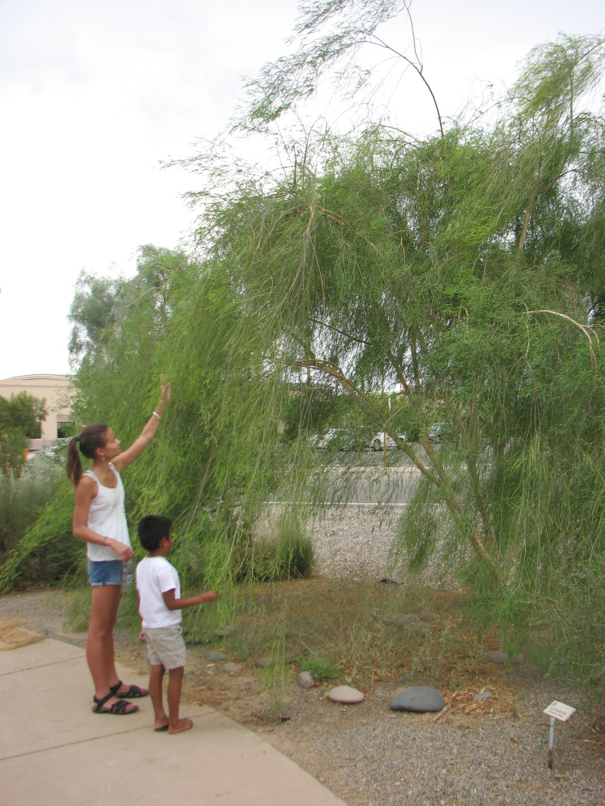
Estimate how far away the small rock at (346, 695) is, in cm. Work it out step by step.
Edges: (327, 694), (364, 695)
Real size ≈ 22.6 cm
Apparent size = √((364 − 327)² + (695 − 694)²) = 37 px
Focal length ≈ 660 px
Distance from the camera = focal length × real size / apparent size = 660 × 22.6 / 37 = 403.1 cm
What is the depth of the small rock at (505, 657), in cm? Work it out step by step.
Edges: (484, 655), (525, 659)
Real size ≈ 29.5 cm
Apparent size = √((525 − 484)² + (659 − 655)²) = 41 px
Distance from the camera = focal length × real size / apparent size = 660 × 29.5 / 41 = 474.9 cm
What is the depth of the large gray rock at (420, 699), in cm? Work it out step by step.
Edges: (390, 700), (444, 700)
Real size ≈ 32.3 cm
Apparent size = 444 − 390 = 54 px
Distance from the camera = focal length × real size / apparent size = 660 × 32.3 / 54 = 394.8 cm
